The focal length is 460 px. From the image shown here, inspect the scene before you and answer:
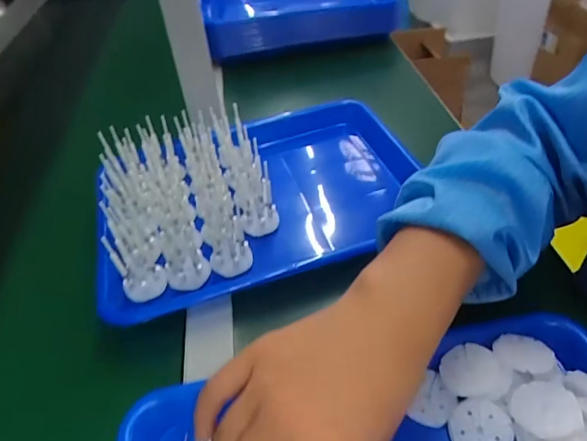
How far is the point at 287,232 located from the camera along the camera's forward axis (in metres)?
0.482

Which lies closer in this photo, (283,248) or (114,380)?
(283,248)

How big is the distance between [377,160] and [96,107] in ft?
3.293

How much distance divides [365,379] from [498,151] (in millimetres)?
187

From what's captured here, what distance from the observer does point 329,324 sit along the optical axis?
270 millimetres

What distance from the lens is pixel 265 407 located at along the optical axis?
242 mm

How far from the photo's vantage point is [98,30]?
1263 mm

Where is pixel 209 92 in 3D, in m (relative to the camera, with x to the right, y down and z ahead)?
(-0.138, -0.209, 0.754)

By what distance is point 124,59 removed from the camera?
1152 millimetres

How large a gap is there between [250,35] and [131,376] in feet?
2.029

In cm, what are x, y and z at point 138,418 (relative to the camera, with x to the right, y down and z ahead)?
(-10.3, 13.1, 30.4)

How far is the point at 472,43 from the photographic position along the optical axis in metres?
2.174

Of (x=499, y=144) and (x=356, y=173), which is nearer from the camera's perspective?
(x=499, y=144)

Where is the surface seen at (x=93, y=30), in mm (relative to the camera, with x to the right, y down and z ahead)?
(-564, -536, 1301)

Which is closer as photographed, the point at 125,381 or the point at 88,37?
the point at 125,381

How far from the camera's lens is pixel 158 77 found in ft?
3.832

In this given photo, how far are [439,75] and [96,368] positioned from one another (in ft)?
3.524

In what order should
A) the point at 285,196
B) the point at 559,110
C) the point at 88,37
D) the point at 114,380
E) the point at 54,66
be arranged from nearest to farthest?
the point at 559,110 → the point at 285,196 → the point at 114,380 → the point at 88,37 → the point at 54,66

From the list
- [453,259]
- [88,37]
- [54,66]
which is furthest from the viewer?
[54,66]

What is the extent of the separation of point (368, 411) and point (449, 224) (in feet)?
0.414

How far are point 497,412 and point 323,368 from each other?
13.2 cm

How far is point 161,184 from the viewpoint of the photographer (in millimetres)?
470

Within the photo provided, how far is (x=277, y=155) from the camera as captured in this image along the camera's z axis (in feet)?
1.820
